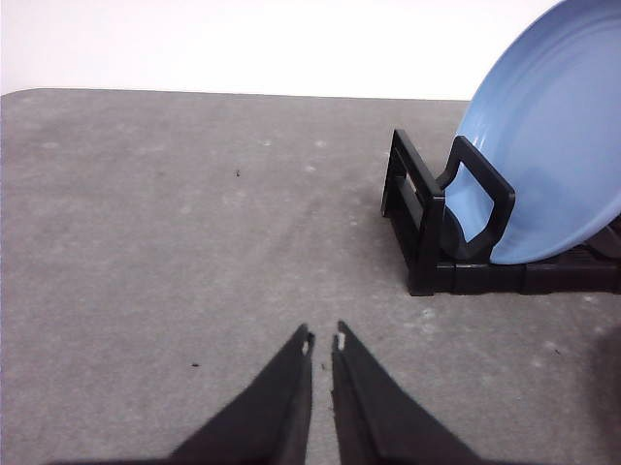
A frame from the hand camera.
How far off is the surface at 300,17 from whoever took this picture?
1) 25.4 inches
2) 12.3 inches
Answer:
1)
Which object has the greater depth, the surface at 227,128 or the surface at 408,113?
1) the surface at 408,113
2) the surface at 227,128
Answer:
1)
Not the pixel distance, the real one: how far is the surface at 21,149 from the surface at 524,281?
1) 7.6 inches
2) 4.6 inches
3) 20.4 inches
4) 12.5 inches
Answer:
3)
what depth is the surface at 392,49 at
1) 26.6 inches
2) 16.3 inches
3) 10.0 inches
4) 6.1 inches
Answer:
1)
